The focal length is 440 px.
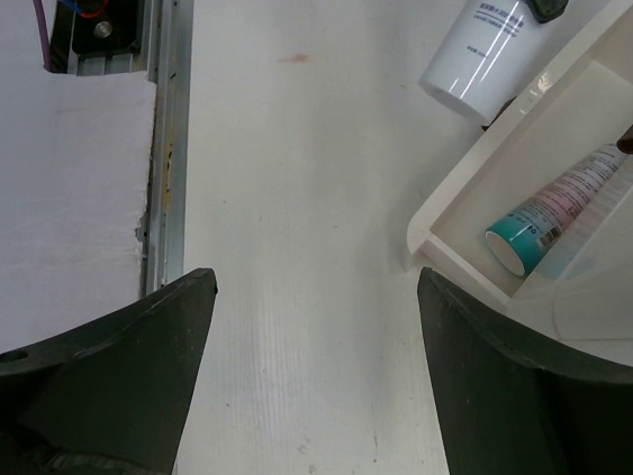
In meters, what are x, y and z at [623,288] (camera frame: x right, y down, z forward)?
(0.123, 0.020, 0.170)

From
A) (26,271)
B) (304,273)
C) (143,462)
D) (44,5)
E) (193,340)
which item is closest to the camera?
(143,462)

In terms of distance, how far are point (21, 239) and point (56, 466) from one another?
0.417m

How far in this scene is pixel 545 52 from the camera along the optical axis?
38.7 centimetres

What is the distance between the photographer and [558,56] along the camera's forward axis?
0.999 feet

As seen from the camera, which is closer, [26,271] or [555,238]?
[555,238]

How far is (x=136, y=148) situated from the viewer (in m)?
0.421

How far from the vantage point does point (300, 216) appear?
0.383 meters

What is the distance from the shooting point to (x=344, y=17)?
0.426 metres

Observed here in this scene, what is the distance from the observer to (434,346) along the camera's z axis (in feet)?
0.416

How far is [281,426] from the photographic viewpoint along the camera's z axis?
0.344 meters

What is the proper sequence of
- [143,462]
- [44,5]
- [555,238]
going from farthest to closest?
[44,5], [555,238], [143,462]

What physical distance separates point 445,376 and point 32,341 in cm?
39.6

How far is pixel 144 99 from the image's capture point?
43.4cm

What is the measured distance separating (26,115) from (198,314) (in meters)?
0.432

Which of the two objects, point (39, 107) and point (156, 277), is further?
point (39, 107)

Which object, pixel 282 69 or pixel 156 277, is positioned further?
pixel 282 69

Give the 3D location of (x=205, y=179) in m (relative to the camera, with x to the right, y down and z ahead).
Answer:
(-0.101, -0.053, 0.405)

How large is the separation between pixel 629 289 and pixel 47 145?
48.4 cm

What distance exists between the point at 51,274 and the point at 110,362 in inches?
14.81

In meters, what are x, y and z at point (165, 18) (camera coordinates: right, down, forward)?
(-0.160, -0.233, 0.468)

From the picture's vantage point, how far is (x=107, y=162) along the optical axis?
0.422 metres

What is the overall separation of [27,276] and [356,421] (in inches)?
12.51
